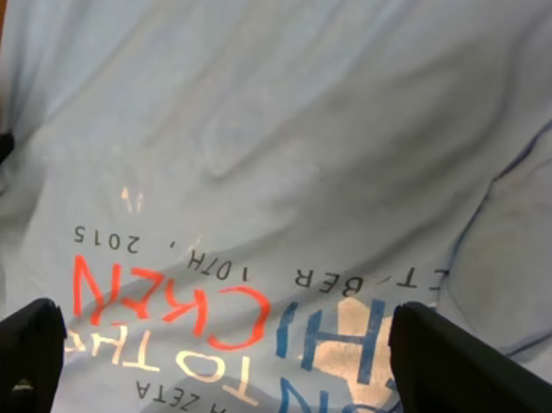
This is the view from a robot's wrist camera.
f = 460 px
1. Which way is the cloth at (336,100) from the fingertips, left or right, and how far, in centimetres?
Right: 6.8 centimetres
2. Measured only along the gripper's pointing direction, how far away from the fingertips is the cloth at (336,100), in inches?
Approx. 8.0 inches
